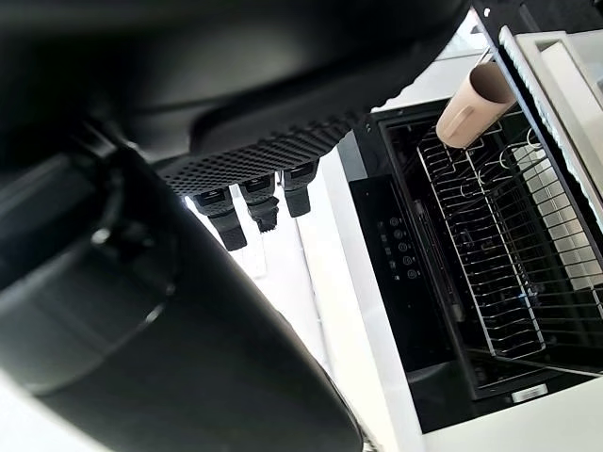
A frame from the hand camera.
From the lens, pixel (273, 339) is about 0.068 m away.
The image puts pixel (96, 91) at a depth of 0.044 m.
By my estimate, pixel (538, 385) is 0.428 m from the camera.
As for pixel (254, 346) and pixel (10, 57), the farther away is pixel (254, 346).
The actual distance between pixel (254, 346) and pixel (538, 385) is close to 0.559 m.
Pixel (443, 397) appears at a camera distance of 0.428 m.
Measured from the camera, pixel (262, 318) is 0.066 m away.
Measured point to point, pixel (273, 339) and pixel (443, 397) are 0.476 m apart.
